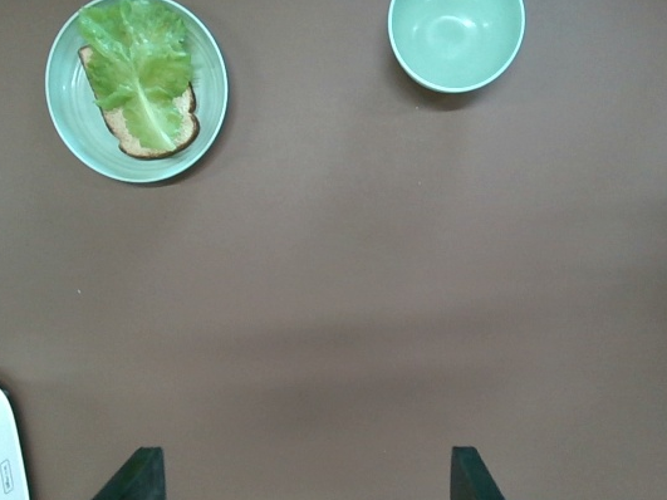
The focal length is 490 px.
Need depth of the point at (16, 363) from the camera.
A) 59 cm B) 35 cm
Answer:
A)
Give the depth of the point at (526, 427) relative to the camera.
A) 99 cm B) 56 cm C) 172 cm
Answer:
B)
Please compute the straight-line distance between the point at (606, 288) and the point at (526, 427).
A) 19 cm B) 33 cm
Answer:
A)
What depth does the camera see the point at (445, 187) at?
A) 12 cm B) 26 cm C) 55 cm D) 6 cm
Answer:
C)
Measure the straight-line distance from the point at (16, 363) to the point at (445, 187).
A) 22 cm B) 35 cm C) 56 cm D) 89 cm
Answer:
C)
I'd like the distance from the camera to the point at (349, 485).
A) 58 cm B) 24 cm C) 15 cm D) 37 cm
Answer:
A)
